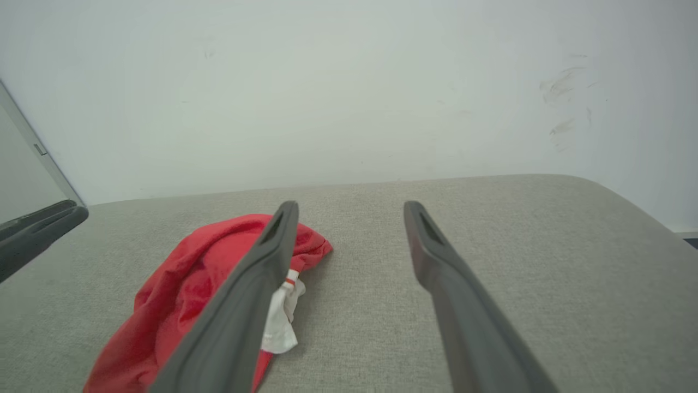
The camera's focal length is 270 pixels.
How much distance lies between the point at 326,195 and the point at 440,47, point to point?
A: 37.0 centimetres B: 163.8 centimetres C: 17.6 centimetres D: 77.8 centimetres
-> A
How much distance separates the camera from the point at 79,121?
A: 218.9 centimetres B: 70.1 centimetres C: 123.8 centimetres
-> B
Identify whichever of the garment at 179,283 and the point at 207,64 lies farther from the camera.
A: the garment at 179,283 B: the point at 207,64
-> B
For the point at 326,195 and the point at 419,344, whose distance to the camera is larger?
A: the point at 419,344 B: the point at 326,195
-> B
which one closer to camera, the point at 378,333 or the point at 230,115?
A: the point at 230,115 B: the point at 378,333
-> B
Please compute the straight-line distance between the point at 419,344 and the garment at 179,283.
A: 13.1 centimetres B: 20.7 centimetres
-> B
